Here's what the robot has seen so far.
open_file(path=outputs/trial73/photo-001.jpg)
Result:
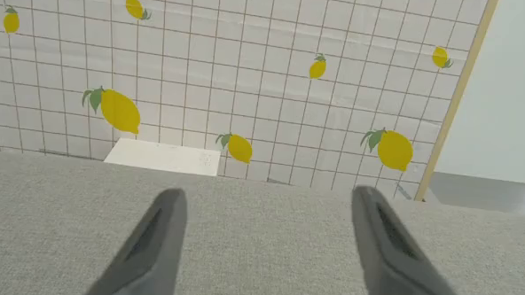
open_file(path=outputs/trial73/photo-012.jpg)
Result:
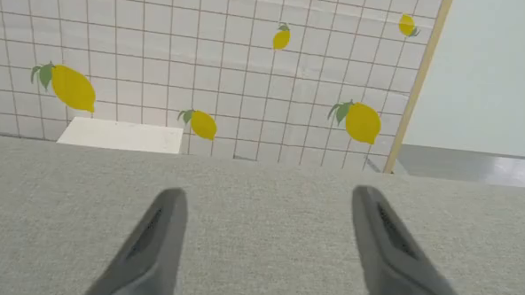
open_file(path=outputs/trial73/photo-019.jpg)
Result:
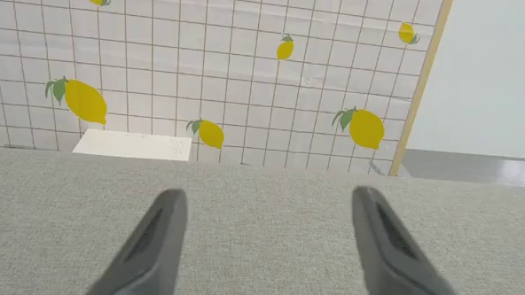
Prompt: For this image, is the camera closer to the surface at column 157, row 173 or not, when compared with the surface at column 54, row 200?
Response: No.

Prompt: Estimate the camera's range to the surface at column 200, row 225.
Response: 32.0 cm.

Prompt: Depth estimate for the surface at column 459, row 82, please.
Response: 111.3 cm.

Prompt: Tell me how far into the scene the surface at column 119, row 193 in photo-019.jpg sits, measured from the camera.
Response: 34.9 cm.

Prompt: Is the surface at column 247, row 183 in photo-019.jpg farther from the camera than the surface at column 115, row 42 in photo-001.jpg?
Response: No.

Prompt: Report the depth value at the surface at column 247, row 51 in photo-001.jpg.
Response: 85.9 cm.

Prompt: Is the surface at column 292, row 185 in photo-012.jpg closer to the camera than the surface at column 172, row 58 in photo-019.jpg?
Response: Yes.

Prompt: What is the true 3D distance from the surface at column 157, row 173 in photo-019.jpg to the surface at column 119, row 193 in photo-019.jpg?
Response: 4.7 cm.

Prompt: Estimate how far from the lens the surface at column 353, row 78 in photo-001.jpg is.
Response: 88.3 cm.

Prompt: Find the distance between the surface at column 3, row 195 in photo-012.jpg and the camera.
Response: 29.9 cm.

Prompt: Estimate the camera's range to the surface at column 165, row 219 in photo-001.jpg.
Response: 9.9 cm.

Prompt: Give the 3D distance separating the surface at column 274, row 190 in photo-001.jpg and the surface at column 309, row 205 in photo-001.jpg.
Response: 3.9 cm.

